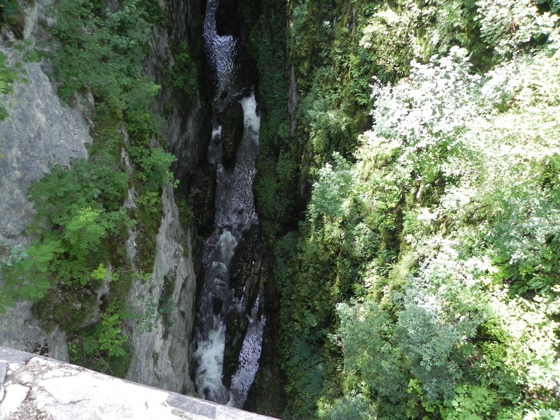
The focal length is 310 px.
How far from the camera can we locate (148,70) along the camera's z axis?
10.9m

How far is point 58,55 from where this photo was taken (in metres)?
6.62

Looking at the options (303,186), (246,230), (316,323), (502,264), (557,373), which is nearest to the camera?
(557,373)

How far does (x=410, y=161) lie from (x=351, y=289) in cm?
421

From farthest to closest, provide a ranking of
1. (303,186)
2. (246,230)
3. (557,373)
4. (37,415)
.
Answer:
(246,230) → (303,186) → (557,373) → (37,415)

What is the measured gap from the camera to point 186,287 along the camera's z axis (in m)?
12.0

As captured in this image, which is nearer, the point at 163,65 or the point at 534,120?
the point at 534,120

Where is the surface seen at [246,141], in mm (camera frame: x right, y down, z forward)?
(-1883, -3871, 17375)

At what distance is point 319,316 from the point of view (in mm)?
10805

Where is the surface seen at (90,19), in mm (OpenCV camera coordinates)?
(-4635, -4658, 7516)

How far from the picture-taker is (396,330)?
6.71m

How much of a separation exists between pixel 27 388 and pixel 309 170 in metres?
10.6

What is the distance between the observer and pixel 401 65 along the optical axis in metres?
8.27

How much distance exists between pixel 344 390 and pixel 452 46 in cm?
897

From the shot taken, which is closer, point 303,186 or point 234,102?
point 303,186

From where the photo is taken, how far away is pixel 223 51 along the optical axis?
18391 millimetres

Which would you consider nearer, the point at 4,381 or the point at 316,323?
the point at 4,381

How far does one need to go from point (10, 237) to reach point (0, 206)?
56 centimetres

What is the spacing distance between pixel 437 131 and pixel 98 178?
24.5 ft

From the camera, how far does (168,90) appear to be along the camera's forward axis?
1253cm

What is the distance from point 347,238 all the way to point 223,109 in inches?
460

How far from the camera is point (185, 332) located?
11.7 meters

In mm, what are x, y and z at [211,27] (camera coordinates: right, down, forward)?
(-4119, -10923, 18406)
